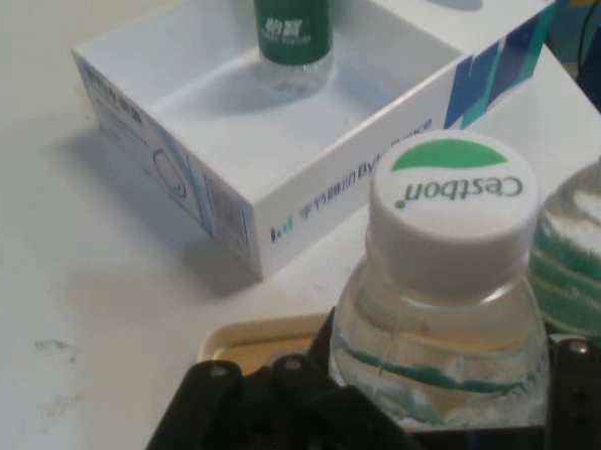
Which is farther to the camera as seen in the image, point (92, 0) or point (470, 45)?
point (92, 0)

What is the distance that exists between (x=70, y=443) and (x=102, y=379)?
0.04 metres

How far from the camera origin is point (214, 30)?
509 millimetres

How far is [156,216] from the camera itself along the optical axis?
436 mm

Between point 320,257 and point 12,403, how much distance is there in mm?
203

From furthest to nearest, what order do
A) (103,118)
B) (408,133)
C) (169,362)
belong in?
(103,118) > (408,133) > (169,362)

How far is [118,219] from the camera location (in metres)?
0.43

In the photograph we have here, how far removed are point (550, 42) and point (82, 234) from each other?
47.93 inches

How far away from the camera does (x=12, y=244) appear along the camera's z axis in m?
0.42

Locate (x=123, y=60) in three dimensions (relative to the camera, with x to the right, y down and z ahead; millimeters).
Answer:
(-133, -124, 462)

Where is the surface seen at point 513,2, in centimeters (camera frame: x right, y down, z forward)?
(16.0, -16.7, 46.0)

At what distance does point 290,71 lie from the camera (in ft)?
1.60

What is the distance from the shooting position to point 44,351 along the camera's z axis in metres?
0.37

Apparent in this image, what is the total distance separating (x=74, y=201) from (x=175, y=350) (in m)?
0.15

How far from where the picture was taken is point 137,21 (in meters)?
0.45

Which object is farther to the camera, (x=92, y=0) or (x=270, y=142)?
(x=92, y=0)

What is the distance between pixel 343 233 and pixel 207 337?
12.5 centimetres

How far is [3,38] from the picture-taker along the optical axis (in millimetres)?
569

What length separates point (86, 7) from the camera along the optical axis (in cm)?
59.8

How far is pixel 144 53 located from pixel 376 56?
183 mm

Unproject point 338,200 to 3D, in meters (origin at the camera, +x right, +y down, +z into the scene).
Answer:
(0.025, -0.016, 0.404)

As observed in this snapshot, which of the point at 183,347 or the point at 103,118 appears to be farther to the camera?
the point at 103,118

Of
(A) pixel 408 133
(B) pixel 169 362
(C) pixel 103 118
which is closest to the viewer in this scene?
(B) pixel 169 362
